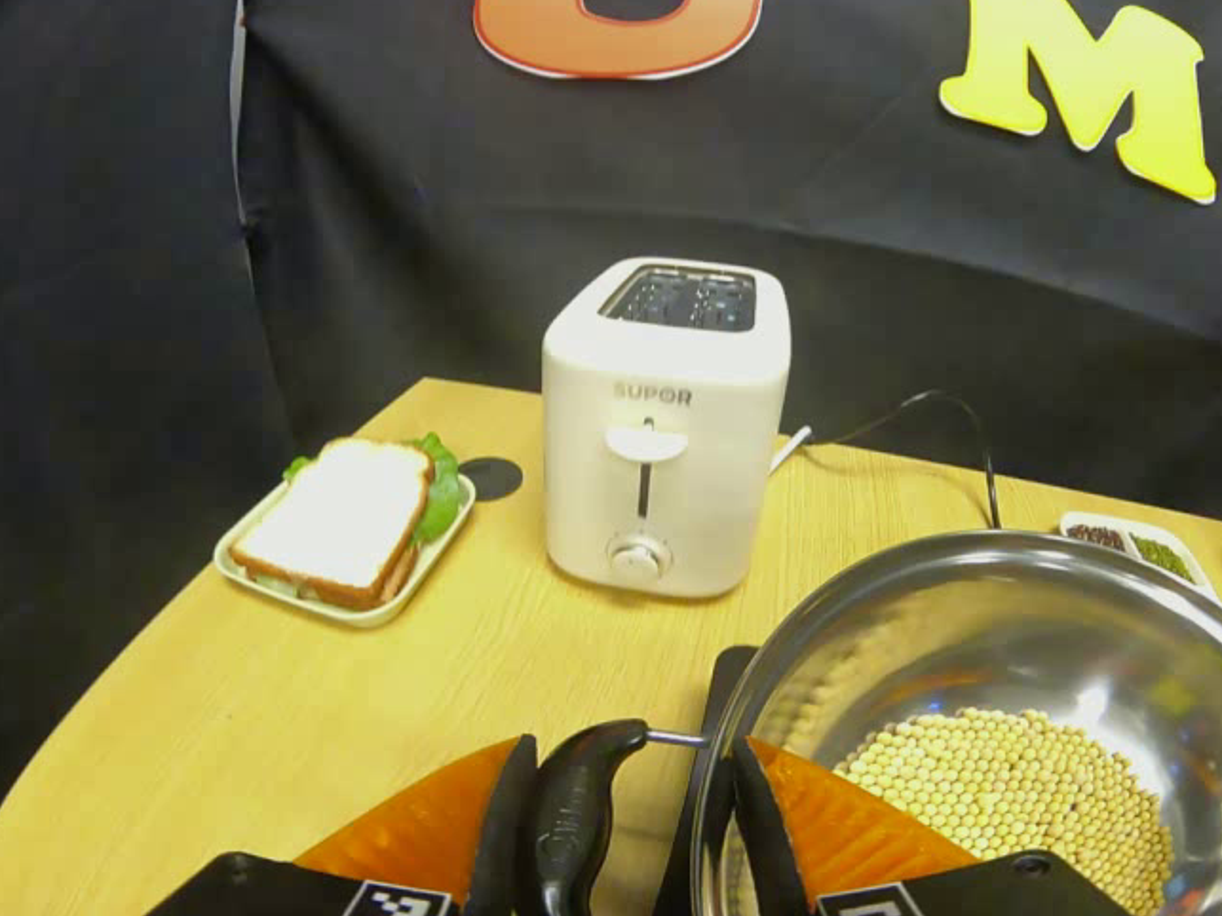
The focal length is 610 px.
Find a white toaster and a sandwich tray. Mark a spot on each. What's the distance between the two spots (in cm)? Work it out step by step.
White toaster: at (669, 341), depth: about 26.3 cm
Sandwich tray: at (272, 588), depth: about 27.6 cm
Difference across the image: about 25.1 cm
Depth difference = 27.6 - 26.3 = 1.3 cm
Total distance = sqrt(difference across the image^2 + depth difference^2) = sqrt(25.1^2 + 1.3^2) = 25.1 cm
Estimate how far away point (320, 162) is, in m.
0.470
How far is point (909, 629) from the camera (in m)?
0.212
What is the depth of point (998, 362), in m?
0.514
